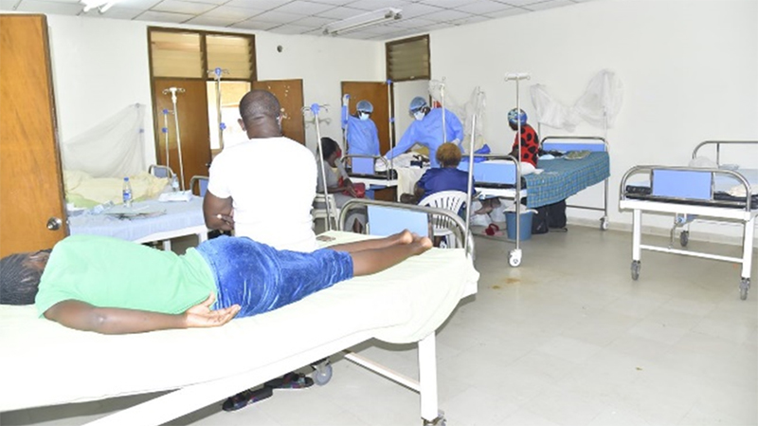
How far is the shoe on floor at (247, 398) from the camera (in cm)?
258.4
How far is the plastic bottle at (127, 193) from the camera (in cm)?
403.5
